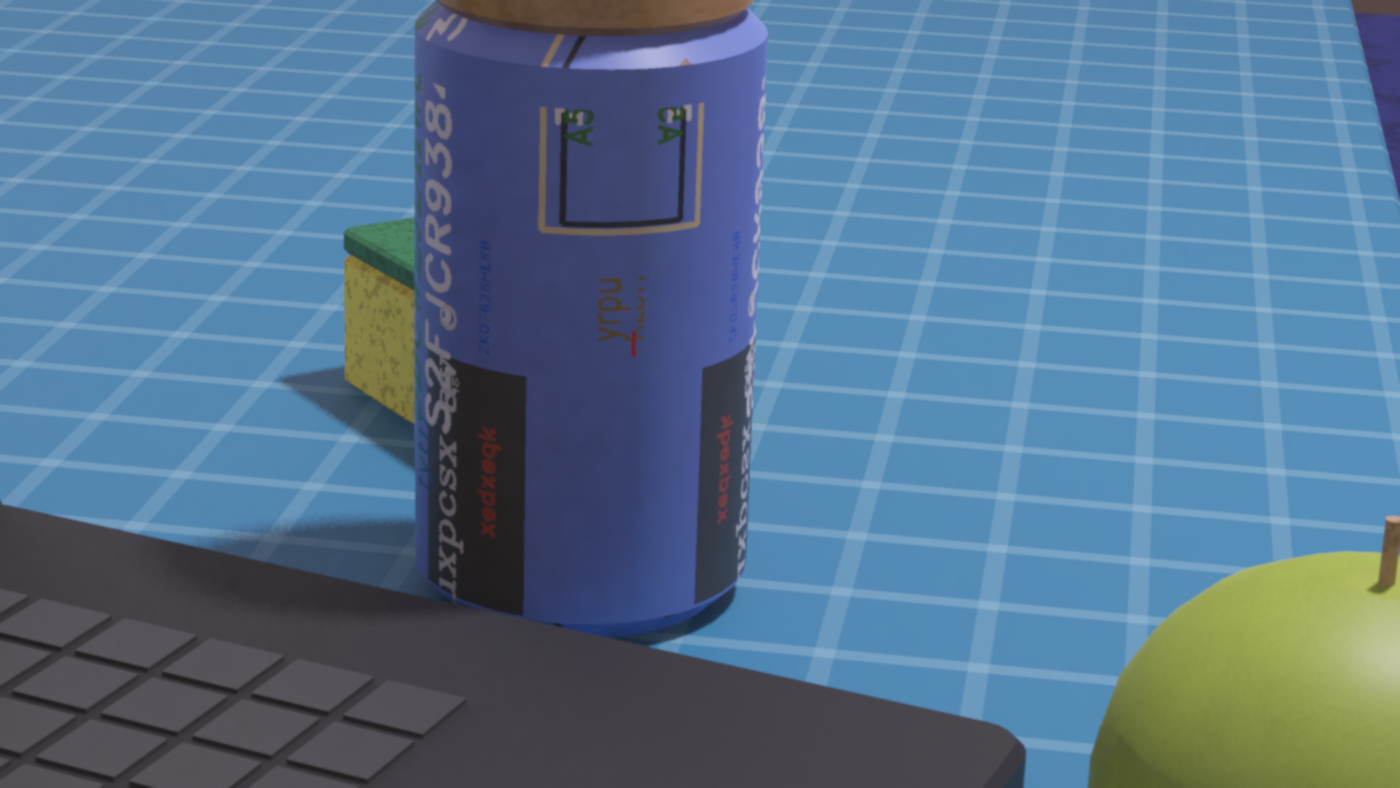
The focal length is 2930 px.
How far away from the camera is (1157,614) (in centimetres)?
60.1

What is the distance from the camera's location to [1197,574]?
0.621 meters

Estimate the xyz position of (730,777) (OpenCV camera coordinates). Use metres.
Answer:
(0.005, 0.066, 0.502)

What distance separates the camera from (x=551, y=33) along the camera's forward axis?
0.538 m

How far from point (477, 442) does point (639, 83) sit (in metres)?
0.079

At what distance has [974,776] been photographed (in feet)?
1.657

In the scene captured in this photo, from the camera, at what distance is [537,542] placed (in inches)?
22.35

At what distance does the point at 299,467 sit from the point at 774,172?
28.2cm

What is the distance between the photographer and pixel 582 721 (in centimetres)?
52.0

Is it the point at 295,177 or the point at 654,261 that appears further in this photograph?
the point at 295,177

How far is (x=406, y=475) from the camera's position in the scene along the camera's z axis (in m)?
0.659

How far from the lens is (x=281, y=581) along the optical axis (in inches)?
22.56

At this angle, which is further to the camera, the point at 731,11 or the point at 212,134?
the point at 212,134

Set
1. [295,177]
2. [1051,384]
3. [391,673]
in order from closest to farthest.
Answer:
[391,673] < [1051,384] < [295,177]

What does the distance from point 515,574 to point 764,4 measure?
0.590m

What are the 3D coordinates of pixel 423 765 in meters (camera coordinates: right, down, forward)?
(-0.047, 0.064, 0.502)

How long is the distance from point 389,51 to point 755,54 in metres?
0.500

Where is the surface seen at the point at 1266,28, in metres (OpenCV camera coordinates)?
(0.216, -0.140, 1.117)

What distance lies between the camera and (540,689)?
532mm

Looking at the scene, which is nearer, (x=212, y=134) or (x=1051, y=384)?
(x=1051, y=384)

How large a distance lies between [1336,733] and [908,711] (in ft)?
0.430

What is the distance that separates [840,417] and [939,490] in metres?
0.050

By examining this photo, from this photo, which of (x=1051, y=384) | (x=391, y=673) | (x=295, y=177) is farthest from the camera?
(x=295, y=177)
